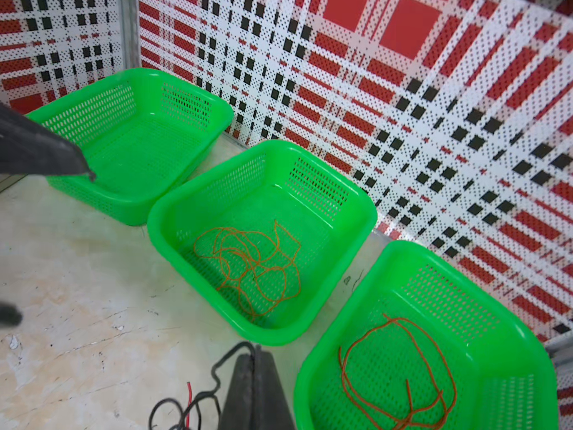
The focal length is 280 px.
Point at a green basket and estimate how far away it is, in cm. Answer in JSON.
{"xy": [144, 124], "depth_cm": 67.2}
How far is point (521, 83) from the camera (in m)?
0.423
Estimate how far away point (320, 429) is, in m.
0.357
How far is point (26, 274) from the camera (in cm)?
39.5
